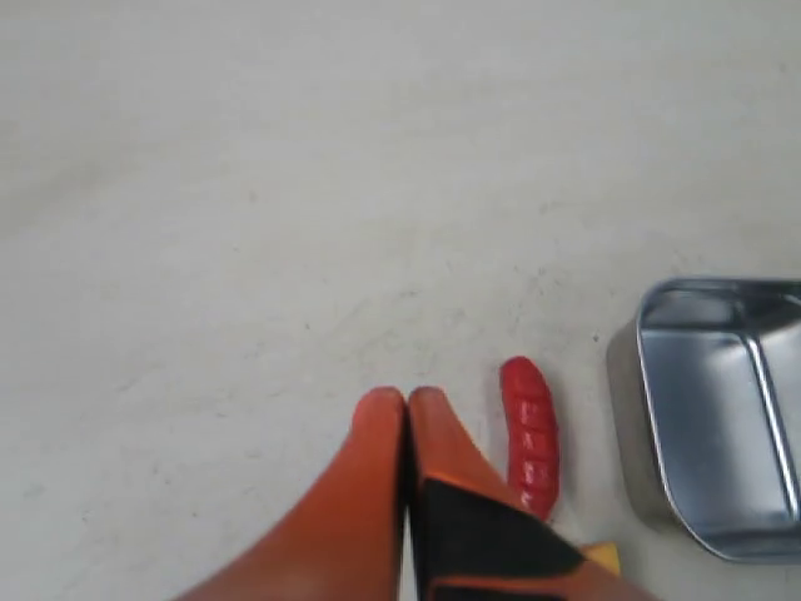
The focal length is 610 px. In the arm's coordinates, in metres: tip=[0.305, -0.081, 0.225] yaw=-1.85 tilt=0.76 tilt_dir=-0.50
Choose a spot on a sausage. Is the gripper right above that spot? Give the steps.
Sausage: pixel (532, 476)
Where the gripper would land: (313, 490)
Error right in the image ≈ 0.110 m
Error up in the image ≈ 0.007 m
Image right, in the arm's axes = (cos(yaw), sin(yaw)) = (cos(-1.85), sin(-1.85)) = (-0.276, -0.961)
Image up, in the arm's axes = (-sin(yaw), cos(yaw)) = (0.961, -0.276)
Move = error right · image right + error up · image up = 0.110 · (-0.276, -0.961) + 0.007 · (0.961, -0.276) = (-0.024, -0.108) m
Goal = tip + move = (0.305, -0.081) + (-0.024, -0.108) = (0.281, -0.189) m
Length of the move = √((-0.024)² + (-0.108)²) = 0.111 m
Lined up (within 0.02 m)? 0.111 ≥ 0.02, so no
